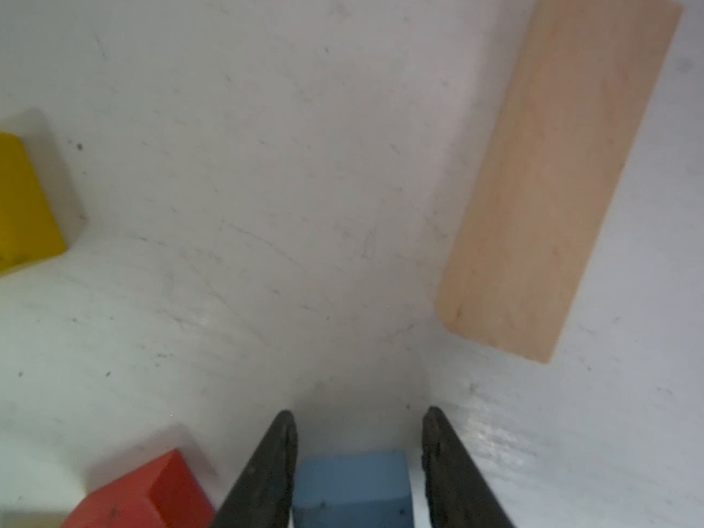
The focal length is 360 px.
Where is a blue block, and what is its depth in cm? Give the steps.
Position in the image: (352, 493)
Opposite edges: (292, 508), (411, 499)
Apparent size = √((411 - 292)² + (508 - 499)²) = 119 px
Physical size ≈ 2.7 cm
Distance = focal length · physical size / apparent size = 360 · 2.7 / 119 = 8.2 cm
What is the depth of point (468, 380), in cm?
9.3
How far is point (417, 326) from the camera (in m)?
0.09
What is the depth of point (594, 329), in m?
0.09
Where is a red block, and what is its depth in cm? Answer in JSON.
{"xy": [150, 511], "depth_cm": 8.4}
